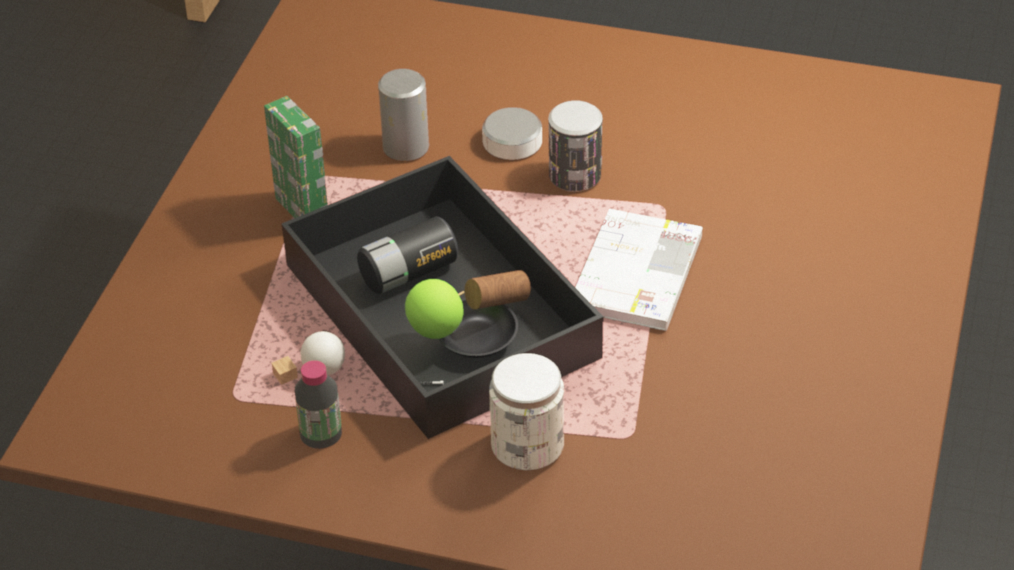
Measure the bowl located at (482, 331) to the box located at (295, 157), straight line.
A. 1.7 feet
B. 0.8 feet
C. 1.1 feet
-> C
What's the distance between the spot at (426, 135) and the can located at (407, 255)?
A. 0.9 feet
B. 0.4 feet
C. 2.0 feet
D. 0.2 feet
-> A
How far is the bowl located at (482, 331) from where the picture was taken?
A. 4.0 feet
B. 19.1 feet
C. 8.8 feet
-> C
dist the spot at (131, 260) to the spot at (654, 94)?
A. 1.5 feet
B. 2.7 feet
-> B
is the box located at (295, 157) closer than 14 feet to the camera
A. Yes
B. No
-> A
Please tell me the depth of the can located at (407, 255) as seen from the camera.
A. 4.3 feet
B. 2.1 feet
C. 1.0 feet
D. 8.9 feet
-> D
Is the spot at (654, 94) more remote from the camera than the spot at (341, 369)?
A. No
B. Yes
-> B
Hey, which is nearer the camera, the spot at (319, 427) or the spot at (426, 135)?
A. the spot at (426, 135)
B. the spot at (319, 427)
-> B
